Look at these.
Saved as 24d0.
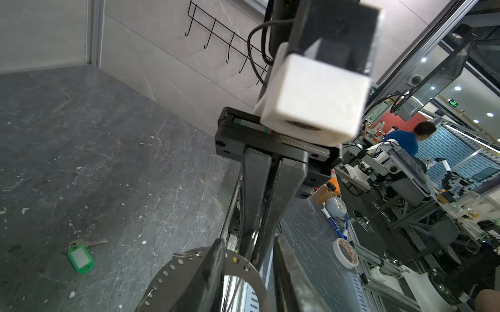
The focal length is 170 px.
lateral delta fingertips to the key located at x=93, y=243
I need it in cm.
left: 28.7 cm

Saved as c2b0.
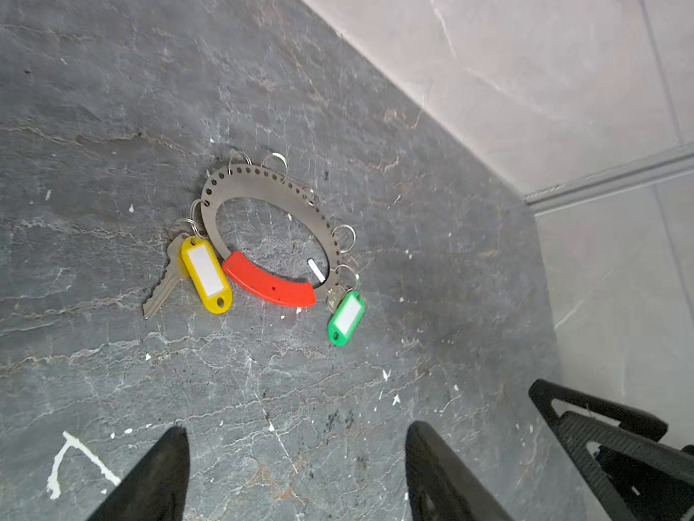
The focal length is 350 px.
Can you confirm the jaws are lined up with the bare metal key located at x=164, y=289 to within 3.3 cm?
no

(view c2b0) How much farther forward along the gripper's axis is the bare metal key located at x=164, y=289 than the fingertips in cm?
11.1 cm

